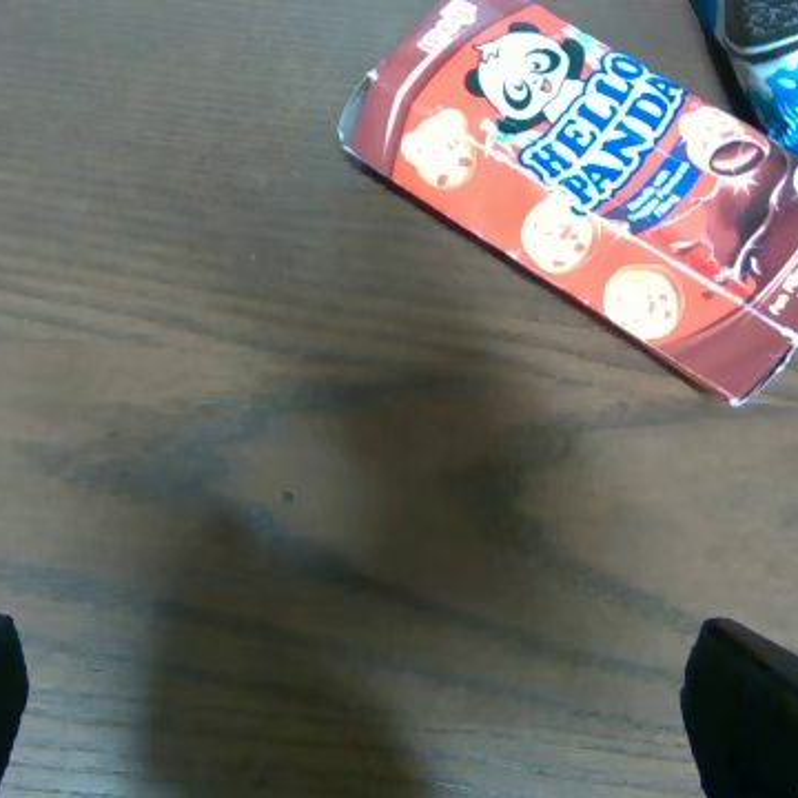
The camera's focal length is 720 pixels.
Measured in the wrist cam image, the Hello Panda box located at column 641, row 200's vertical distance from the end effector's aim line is 35 mm up.
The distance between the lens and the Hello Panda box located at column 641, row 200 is 197 mm.
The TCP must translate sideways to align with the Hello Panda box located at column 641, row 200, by 81 mm right.
